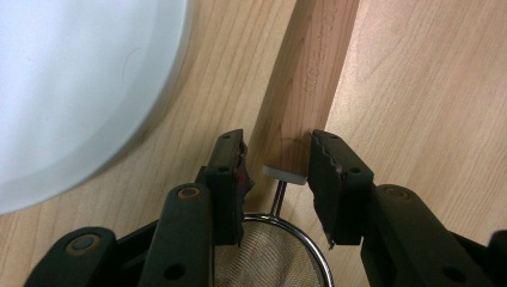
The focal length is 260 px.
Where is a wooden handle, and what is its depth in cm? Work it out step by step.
Position in the image: (305, 102)
Edge pixels: (282, 79), (334, 94)
Size in the image = sqrt((334 - 282)^2 + (94 - 79)^2) = 54 px
Physical size: about 2.4 cm
Distance = focal length * physical size / size in the image = 260 * 2.4 / 54 = 11.6 cm
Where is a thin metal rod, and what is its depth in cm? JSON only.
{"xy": [282, 184], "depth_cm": 10.5}
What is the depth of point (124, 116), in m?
0.11
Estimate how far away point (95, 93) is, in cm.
11.2
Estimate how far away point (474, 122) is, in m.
0.14
